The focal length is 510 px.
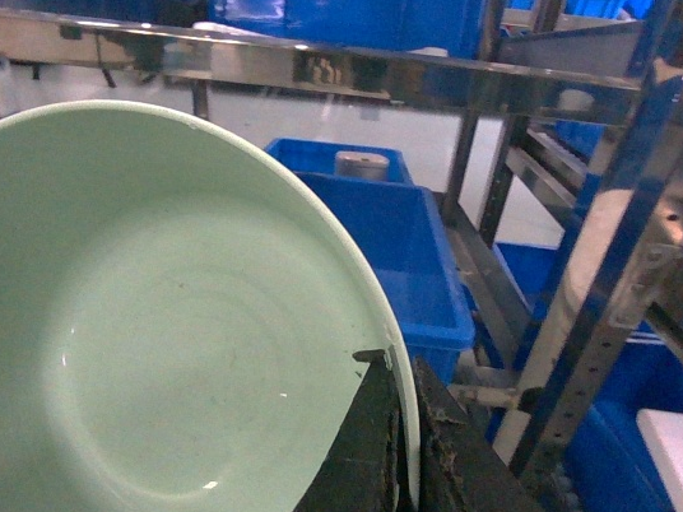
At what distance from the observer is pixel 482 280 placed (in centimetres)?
98.3

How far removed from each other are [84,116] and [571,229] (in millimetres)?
567

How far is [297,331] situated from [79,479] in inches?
2.81

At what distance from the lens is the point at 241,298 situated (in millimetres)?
128

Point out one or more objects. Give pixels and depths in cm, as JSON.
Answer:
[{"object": "green bowl", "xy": [125, 359], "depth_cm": 13.5}]

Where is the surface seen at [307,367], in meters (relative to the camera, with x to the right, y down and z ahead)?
(-0.008, 0.027, 0.122)

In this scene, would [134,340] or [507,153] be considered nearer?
[134,340]

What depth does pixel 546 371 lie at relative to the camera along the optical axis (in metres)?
0.67

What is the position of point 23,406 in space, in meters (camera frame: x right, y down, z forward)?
(-0.083, 0.039, 0.134)

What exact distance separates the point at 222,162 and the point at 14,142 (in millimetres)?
38

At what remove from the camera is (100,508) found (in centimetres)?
13.2

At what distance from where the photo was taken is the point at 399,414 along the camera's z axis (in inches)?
3.18

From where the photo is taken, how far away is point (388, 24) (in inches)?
33.00

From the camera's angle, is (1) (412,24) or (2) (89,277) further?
(1) (412,24)

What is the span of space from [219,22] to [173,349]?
0.83 meters

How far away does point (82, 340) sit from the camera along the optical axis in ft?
0.45

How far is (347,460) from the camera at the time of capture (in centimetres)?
7.0

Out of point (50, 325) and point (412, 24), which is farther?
point (412, 24)
